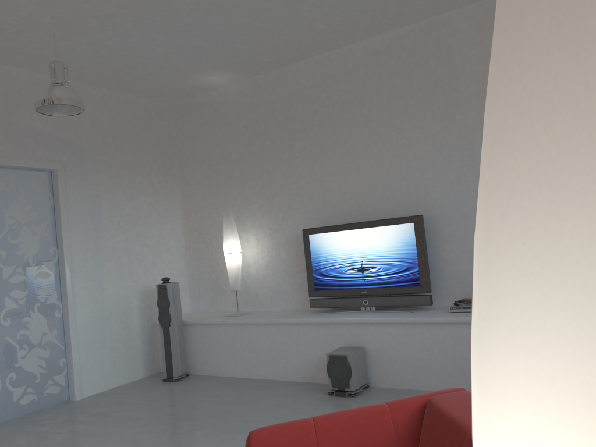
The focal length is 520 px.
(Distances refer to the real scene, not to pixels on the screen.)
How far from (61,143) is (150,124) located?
4.38 ft

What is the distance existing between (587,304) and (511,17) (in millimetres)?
196

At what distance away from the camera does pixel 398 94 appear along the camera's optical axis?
5.30 m

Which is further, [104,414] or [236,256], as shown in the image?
[236,256]

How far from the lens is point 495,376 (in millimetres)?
338

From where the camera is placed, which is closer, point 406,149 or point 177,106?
point 406,149

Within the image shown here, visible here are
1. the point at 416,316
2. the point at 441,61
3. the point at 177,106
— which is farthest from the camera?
the point at 177,106

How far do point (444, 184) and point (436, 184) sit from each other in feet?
0.25

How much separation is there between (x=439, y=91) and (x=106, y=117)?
3.84 meters

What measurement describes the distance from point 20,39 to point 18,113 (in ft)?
2.90

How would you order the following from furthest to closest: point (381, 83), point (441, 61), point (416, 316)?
point (381, 83), point (441, 61), point (416, 316)

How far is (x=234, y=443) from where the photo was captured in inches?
148

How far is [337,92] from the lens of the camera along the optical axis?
18.7 feet

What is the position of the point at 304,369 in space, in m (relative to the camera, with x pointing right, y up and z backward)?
(0.06, -1.50, -5.28)

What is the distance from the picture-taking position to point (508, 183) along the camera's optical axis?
33cm

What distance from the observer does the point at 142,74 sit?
5.86 meters

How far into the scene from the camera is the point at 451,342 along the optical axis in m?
4.45

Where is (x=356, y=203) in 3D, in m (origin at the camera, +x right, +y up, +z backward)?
(0.63, 0.22, -5.59)

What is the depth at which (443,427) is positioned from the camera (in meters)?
1.83

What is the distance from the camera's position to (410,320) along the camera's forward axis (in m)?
4.59

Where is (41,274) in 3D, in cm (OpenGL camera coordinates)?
(-268, -53, -539)

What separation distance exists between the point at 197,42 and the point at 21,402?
156 inches

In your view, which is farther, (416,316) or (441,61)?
(441,61)
